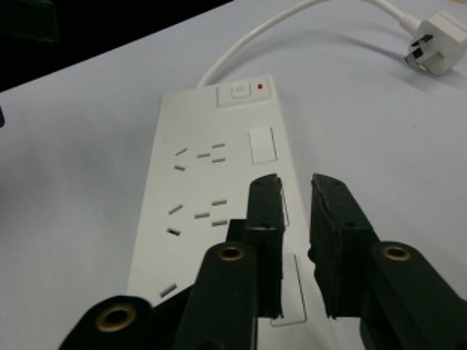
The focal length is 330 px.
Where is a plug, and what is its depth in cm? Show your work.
Pixel: (443, 35)
Edges: (416, 30), (459, 58)
Span in pixels = √((459 - 416)² + (58 - 30)²) = 51 px
Real span ≈ 3.7 cm
Depth = focal length × real span / span in pixels = 330 × 3.7 / 51 = 23.9 cm
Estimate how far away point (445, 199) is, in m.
0.178
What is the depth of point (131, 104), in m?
0.287
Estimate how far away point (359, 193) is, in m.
0.189
